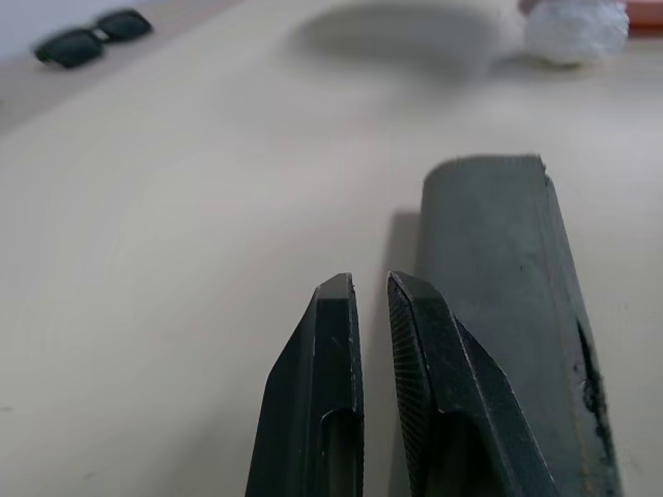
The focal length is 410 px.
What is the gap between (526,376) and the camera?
106 mm

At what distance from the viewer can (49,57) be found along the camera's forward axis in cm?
44.4

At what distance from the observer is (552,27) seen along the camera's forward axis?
0.29 meters

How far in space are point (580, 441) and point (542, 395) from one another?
12 mm

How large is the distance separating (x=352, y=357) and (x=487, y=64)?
311mm

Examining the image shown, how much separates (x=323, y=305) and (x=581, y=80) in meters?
0.29

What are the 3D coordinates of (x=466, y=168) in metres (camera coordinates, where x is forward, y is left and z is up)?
(0.175, -0.057, 0.035)

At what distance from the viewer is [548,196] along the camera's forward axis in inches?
6.16

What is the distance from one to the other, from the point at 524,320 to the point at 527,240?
34 mm

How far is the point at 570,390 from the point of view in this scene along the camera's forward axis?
10.2cm

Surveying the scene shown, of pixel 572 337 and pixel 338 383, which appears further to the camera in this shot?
pixel 572 337

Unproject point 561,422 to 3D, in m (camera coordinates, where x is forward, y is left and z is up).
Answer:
(0.097, -0.054, -0.041)

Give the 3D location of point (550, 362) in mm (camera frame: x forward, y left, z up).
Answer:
(108, -57, -30)

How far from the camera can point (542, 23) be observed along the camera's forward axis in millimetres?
298

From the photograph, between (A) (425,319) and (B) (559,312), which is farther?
(B) (559,312)

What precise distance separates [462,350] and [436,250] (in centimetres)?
8.5

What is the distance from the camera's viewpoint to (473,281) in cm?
13.2

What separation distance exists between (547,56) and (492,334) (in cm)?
27.3

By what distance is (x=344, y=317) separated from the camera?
0.244 ft

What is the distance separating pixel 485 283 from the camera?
13.1 cm

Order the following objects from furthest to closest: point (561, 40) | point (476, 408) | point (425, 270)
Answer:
point (561, 40) → point (425, 270) → point (476, 408)

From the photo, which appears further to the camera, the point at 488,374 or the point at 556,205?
the point at 556,205

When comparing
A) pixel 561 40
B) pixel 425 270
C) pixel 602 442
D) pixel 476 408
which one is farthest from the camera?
pixel 561 40
